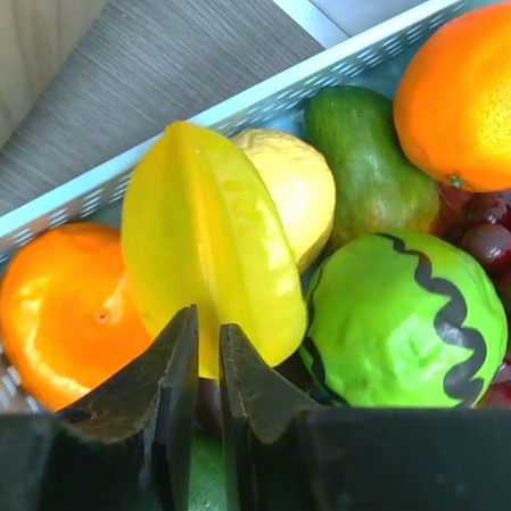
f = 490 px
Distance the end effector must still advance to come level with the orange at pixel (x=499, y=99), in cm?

8

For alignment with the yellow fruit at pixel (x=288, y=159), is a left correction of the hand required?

no

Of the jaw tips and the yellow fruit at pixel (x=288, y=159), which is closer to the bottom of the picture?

the jaw tips

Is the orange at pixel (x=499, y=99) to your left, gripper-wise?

no

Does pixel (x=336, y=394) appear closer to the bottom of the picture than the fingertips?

yes

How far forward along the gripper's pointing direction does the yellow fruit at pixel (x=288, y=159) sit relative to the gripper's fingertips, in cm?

9

